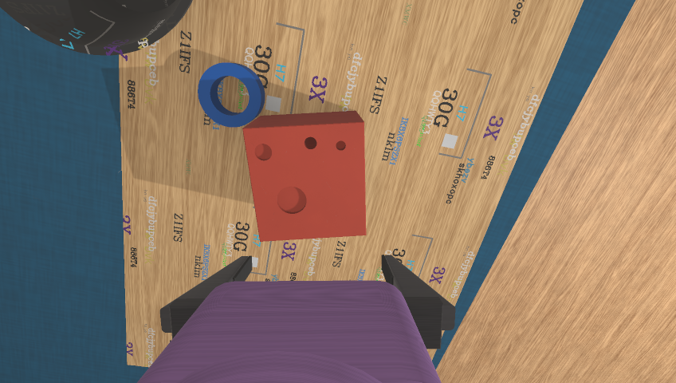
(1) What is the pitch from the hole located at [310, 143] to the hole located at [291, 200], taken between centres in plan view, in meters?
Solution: Around 0.048 m
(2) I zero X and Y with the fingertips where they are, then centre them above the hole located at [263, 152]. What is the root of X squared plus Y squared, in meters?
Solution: Around 0.056 m
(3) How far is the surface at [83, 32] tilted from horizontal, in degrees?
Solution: Around 68°
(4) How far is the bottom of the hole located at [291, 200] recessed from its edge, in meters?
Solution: Around 0.003 m
